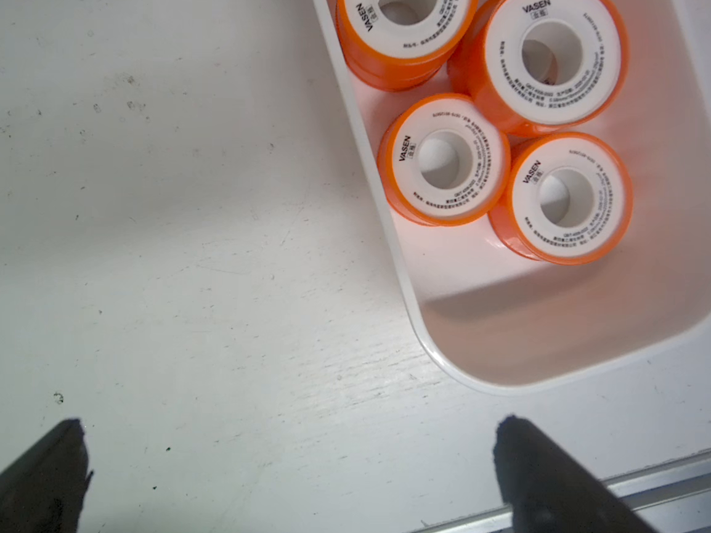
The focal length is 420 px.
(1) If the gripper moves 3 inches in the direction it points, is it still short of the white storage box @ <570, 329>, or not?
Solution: Yes.
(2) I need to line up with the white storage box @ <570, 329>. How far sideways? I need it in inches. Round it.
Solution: Roughly 6 inches to the right for the white storage box @ <570, 329>.
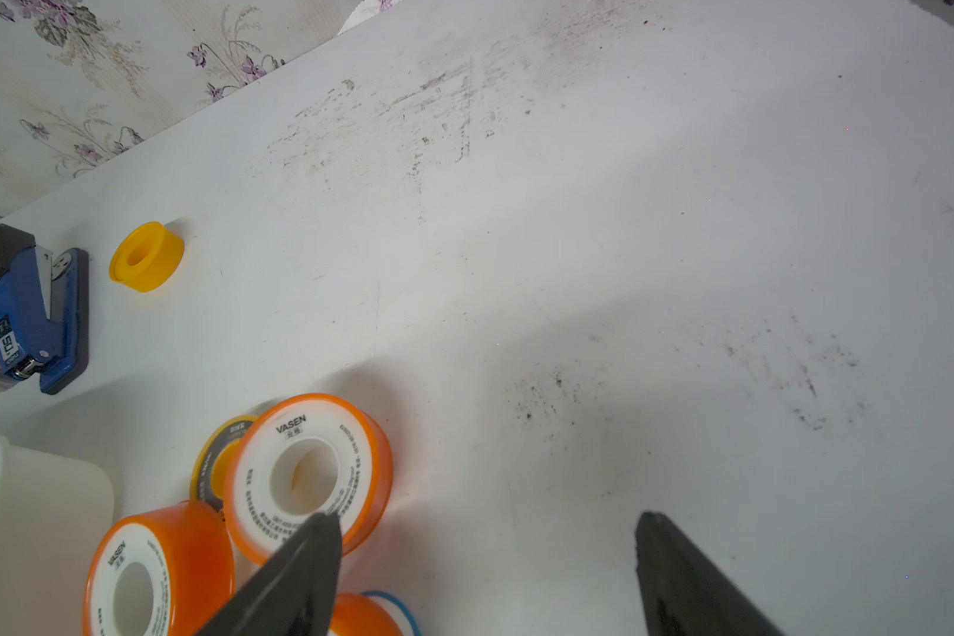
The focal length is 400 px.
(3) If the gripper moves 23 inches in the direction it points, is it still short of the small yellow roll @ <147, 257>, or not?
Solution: No.
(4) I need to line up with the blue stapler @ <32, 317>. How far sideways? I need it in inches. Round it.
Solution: Roughly 14 inches to the left for the blue stapler @ <32, 317>.
